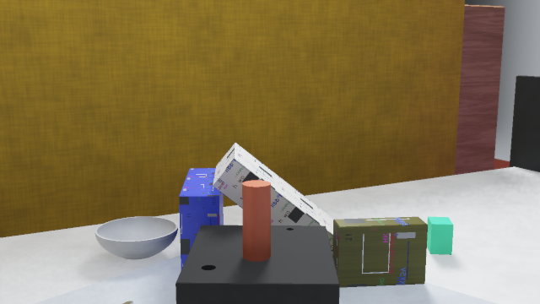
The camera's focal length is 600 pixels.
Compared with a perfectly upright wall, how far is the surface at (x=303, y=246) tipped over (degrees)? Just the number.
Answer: 90
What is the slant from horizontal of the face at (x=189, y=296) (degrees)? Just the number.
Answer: 90
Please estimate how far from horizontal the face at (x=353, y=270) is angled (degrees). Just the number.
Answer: 90
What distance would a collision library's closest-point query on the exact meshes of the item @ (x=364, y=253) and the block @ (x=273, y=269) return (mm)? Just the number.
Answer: 13
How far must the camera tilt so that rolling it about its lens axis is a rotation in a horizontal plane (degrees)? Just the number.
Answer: 79
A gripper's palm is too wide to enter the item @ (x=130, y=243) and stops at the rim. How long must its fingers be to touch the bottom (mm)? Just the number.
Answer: 23
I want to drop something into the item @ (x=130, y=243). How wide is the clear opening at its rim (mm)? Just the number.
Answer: 85
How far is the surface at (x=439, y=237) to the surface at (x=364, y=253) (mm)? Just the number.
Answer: 135
